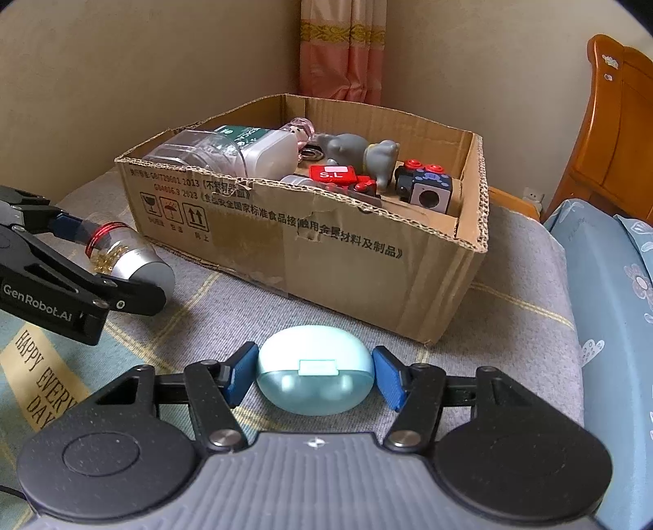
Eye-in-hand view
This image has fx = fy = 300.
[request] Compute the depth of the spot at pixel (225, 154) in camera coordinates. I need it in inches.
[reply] 8.8
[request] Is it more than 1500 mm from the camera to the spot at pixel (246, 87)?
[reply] no
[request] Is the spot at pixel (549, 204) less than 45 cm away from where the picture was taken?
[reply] no
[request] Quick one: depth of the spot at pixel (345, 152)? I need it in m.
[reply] 0.253
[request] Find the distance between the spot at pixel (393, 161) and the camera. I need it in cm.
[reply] 25.1
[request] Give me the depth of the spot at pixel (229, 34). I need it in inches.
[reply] 18.5
